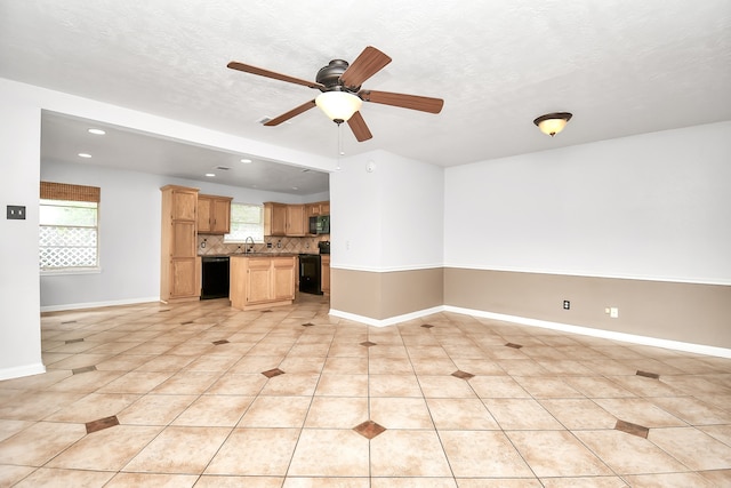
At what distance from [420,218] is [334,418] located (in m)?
3.57

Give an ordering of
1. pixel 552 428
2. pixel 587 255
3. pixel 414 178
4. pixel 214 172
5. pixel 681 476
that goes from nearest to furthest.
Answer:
pixel 681 476
pixel 552 428
pixel 587 255
pixel 414 178
pixel 214 172

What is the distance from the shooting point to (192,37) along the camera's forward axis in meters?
2.10

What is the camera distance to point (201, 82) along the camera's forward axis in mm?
2693

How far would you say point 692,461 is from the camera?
5.68ft

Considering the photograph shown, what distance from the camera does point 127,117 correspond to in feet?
10.6

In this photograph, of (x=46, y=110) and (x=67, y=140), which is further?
(x=67, y=140)

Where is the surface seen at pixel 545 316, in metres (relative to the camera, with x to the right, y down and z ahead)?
(2.54, 1.02, 4.55)

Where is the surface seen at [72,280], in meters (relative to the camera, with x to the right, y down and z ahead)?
(-5.01, 0.62, 5.50)

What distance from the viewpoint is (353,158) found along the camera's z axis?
4898 mm

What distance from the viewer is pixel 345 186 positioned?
504 centimetres

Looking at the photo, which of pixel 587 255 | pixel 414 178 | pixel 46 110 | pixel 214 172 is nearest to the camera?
pixel 46 110

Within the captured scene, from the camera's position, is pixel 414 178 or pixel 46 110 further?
pixel 414 178

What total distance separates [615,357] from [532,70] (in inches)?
116

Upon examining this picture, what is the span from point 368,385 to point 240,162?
422 cm

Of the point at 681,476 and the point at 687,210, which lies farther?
the point at 687,210

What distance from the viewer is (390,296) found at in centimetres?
464

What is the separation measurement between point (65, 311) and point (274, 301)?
3.36 meters

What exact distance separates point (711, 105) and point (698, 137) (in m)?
0.65

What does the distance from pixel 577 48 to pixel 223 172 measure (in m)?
5.64

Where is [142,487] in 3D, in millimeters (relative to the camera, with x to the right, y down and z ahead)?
(-1041, 1134, 1500)

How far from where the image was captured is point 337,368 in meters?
2.97

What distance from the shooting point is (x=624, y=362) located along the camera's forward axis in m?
3.18
